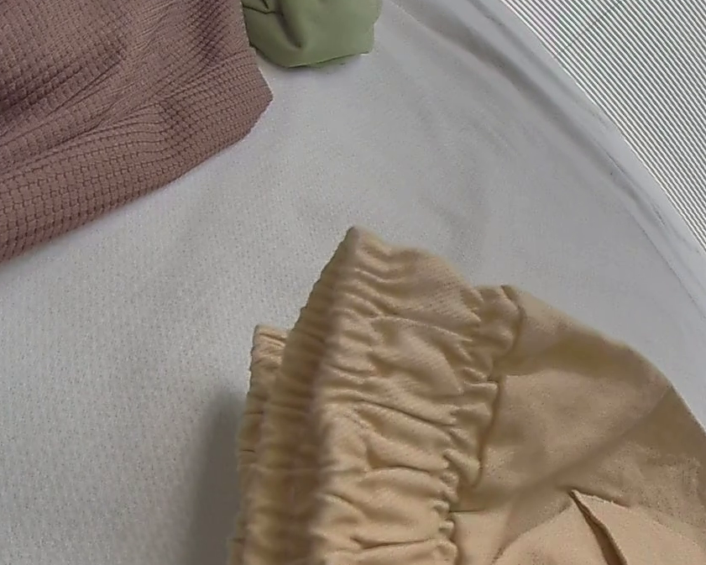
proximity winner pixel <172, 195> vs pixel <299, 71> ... pixel <172, 195>
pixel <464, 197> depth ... 0.212 m
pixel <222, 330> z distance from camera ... 0.110 m
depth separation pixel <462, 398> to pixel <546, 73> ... 0.546 m
